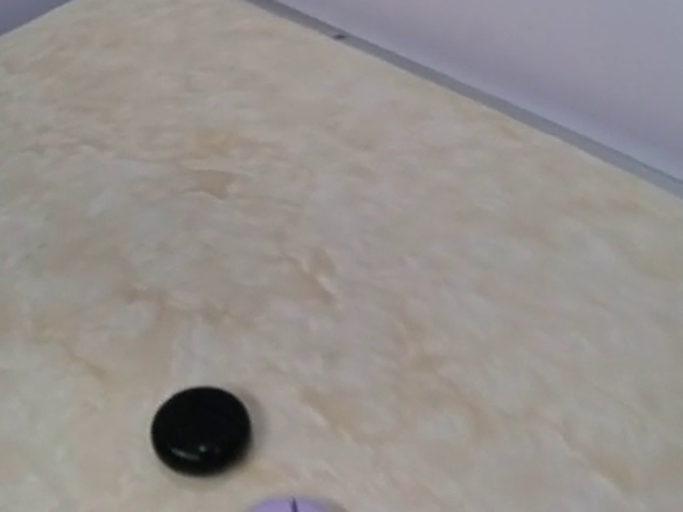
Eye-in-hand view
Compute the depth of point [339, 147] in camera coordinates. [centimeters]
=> I'd say 58.3 centimeters.
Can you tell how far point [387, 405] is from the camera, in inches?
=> It's 16.7 inches away.
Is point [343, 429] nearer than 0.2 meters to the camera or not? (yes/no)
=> no
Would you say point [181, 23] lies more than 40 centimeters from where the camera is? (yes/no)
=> yes
